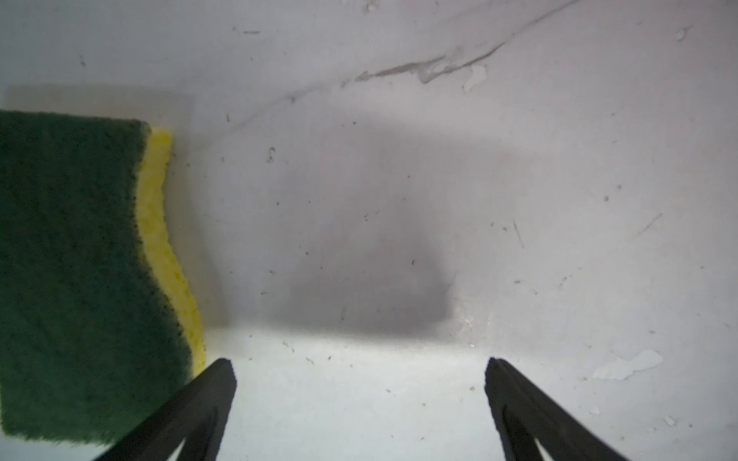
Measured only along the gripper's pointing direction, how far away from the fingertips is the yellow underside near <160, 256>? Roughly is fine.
Roughly 2 cm.
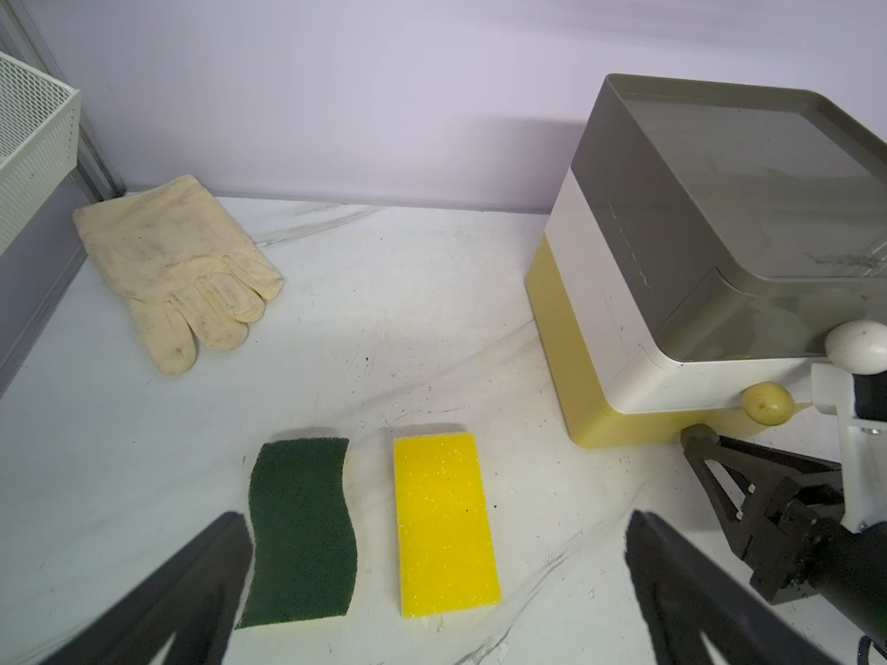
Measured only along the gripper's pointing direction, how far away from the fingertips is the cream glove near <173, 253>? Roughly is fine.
Roughly 34 cm.
